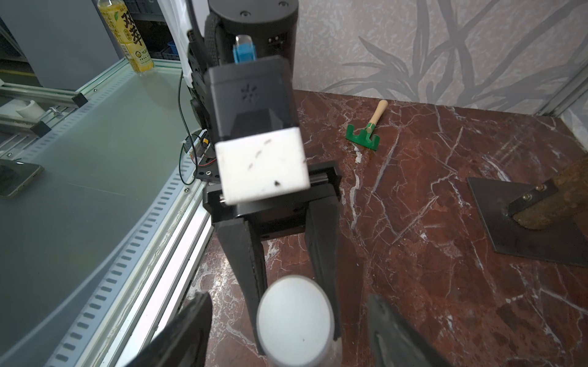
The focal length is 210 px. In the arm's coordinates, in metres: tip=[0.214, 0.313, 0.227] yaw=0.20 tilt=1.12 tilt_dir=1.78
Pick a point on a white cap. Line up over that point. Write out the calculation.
White cap: at (295, 320)
Spot straight below the gripper: (288, 307)
Offset right in the picture ≈ 0.003 m
Offset up in the picture ≈ -0.006 m
Picture right, in the arm's axes = (cos(yaw), sin(yaw)) = (cos(0.20), sin(0.20)) = (0.980, 0.199)
Picture up, in the arm's axes = (-sin(yaw), cos(yaw)) = (-0.199, 0.980)
Move = offset right · picture right + offset up · picture up = 0.003 · (0.980, 0.199) + (-0.006) · (-0.199, 0.980) = (0.004, -0.005) m
Goal = tip + move = (0.214, 0.313) + (0.004, -0.005) = (0.218, 0.308) m
Length of the move = √(0.004² + (-0.005)²) = 0.006 m
Lined up before moving (within 0.02 m)? 0.006 < 0.02, so yes
